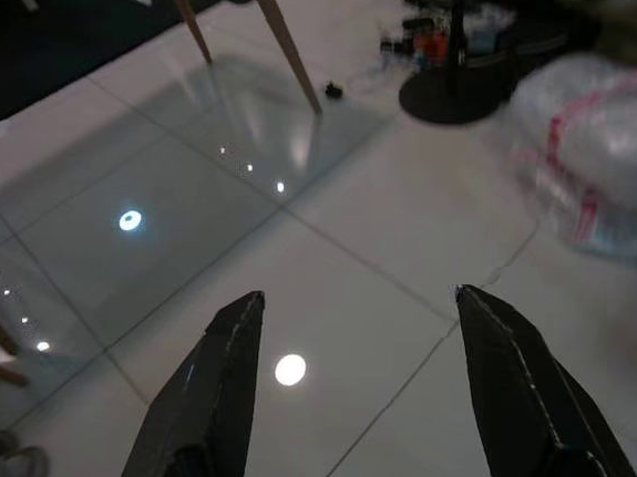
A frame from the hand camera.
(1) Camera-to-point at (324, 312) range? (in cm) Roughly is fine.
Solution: about 95 centimetres
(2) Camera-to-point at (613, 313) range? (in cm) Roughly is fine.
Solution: about 86 centimetres
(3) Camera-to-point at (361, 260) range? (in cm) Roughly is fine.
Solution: about 102 centimetres
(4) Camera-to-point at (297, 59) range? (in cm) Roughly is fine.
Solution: about 127 centimetres
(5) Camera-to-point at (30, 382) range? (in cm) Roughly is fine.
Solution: about 96 centimetres
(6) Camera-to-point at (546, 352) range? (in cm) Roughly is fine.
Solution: about 8 centimetres
